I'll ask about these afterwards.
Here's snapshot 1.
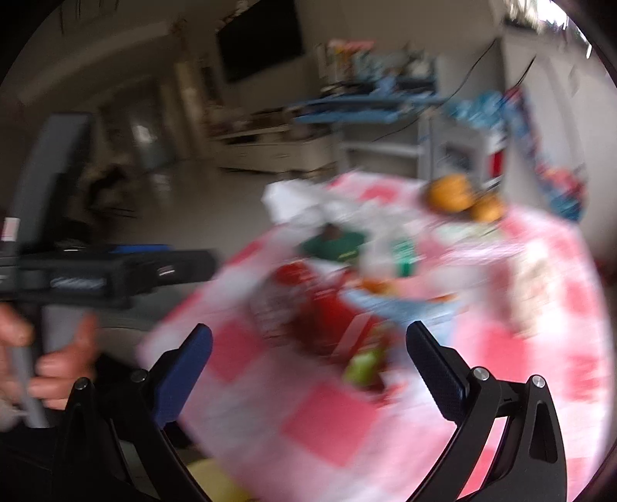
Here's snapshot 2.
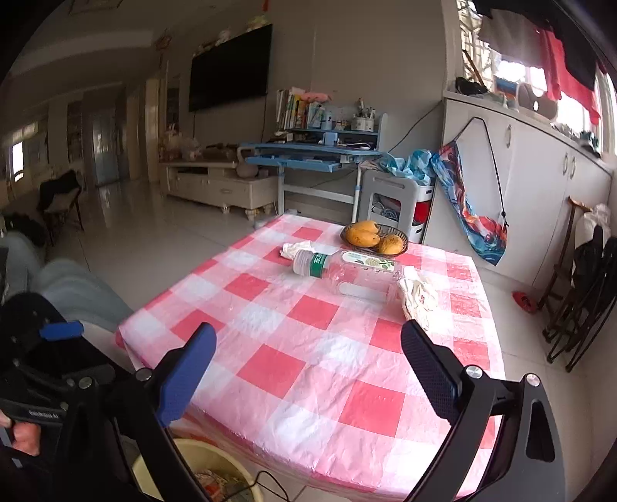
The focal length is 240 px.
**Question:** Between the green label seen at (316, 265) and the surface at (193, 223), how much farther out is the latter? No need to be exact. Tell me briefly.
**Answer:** Roughly 5ft.

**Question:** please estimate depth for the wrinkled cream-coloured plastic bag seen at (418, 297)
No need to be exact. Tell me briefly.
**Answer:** It's 1ft away.

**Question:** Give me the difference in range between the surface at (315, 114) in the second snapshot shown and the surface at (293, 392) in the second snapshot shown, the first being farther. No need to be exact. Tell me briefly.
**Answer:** It's 4ft farther away.

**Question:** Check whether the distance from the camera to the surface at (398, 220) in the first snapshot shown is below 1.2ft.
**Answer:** Yep

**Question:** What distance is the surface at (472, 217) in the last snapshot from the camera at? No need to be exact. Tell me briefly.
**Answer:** The surface at (472, 217) in the last snapshot sits about 3ft away.

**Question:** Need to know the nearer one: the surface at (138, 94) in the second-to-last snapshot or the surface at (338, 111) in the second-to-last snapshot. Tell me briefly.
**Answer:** The closer one is the surface at (338, 111) in the second-to-last snapshot.

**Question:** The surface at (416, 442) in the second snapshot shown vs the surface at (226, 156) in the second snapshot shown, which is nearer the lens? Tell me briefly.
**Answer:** It looks like the surface at (416, 442) in the second snapshot shown is nearer.

